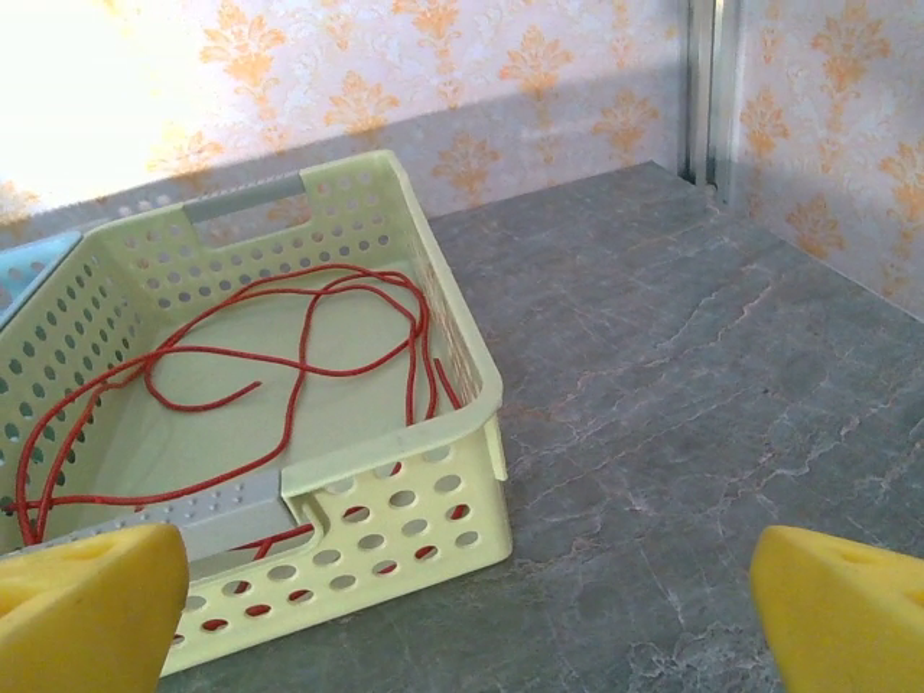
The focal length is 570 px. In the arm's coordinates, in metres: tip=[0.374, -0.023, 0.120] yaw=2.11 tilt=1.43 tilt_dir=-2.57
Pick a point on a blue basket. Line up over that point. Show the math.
Blue basket: at (26, 266)
Where the gripper would land: below the image
Error right in the image ≈ -0.298 m
Error up in the image ≈ 0.271 m
Image right, in the arm's axes = (cos(yaw), sin(yaw)) = (cos(2.11), sin(2.11)) = (-0.513, 0.858)
Image up, in the arm's axes = (-sin(yaw), cos(yaw)) = (-0.858, -0.513)
Move = error right × image right + error up × image up = -0.298 × (-0.513, 0.858) + 0.271 × (-0.858, -0.513) = (-0.080, -0.395) m
Goal = tip + move = (0.374, -0.023) + (-0.080, -0.395) = (0.294, -0.418) m
Length of the move = √((-0.080)² + (-0.395)²) = 0.403 m
Lined up already (within 0.02 m)? 0.403 ≥ 0.02, so no
